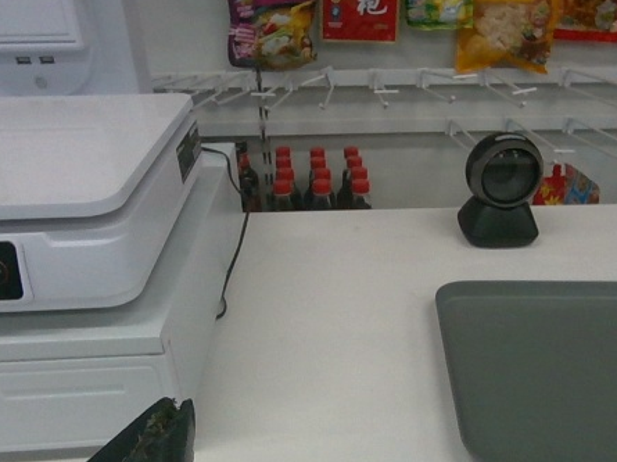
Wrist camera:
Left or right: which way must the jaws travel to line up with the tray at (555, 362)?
right
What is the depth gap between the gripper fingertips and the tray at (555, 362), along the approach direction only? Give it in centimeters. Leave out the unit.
31.3
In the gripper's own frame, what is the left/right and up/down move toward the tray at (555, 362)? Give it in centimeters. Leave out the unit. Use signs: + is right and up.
[16.1, -23.7]
